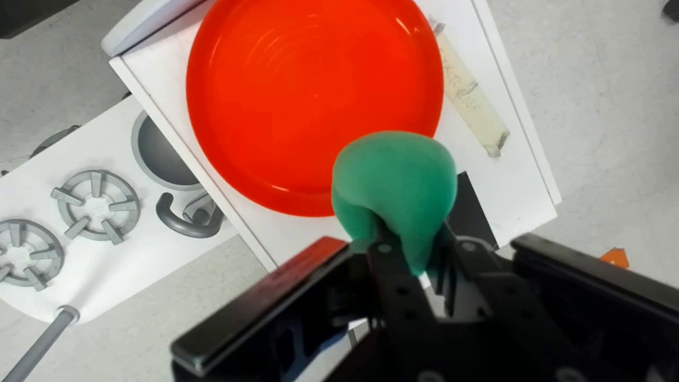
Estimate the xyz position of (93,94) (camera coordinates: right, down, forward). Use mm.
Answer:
(-655, -257, 1039)

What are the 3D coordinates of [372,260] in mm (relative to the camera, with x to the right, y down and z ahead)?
(11, 22, 121)

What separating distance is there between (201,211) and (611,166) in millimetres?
1256

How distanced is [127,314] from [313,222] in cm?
118.7

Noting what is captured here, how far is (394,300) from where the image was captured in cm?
9.5

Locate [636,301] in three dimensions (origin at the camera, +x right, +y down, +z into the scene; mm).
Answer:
(75, 28, 98)

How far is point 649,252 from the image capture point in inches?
54.27

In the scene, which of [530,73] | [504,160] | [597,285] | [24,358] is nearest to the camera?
[597,285]

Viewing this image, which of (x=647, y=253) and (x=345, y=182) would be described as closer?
(x=345, y=182)

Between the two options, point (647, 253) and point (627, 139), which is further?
point (647, 253)

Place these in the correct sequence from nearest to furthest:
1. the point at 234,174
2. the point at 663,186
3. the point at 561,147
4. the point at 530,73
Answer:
the point at 234,174 → the point at 530,73 → the point at 561,147 → the point at 663,186

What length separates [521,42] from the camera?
1.09 metres

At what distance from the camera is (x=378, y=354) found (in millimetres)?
86

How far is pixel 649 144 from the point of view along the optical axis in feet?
4.06

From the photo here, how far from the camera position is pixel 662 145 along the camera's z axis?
48.87 inches

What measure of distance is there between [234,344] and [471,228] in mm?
297

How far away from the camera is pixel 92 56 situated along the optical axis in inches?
39.81

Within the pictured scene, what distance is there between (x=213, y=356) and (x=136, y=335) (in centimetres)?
142.5

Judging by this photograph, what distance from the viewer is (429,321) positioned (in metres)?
0.09

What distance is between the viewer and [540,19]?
1.07 m

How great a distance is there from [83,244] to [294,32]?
25.22 inches

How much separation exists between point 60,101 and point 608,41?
1.52 meters

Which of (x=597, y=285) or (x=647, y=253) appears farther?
(x=647, y=253)
